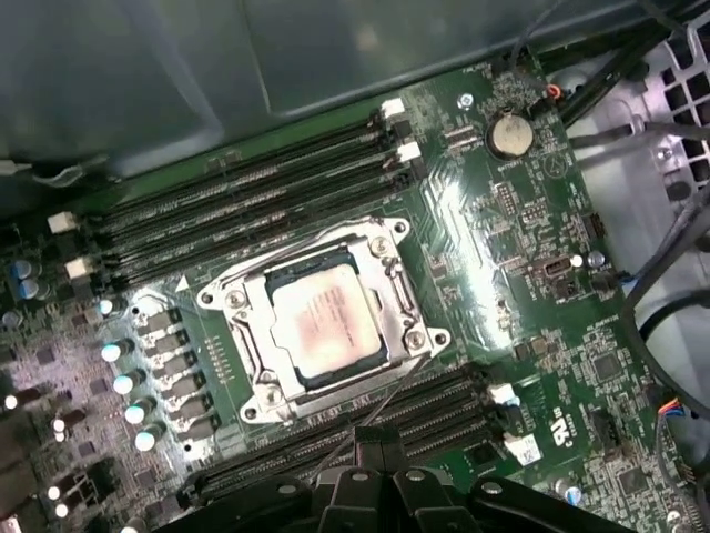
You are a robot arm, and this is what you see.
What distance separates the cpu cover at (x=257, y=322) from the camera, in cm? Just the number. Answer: 19.6
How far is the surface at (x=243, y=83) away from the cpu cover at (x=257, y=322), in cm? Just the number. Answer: 9.8
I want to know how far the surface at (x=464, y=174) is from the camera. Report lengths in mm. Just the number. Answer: 212
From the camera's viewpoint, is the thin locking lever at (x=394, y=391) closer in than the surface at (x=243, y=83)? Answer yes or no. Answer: No
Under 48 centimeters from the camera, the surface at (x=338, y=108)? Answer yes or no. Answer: Yes
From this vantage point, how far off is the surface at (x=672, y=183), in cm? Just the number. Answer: 23.5
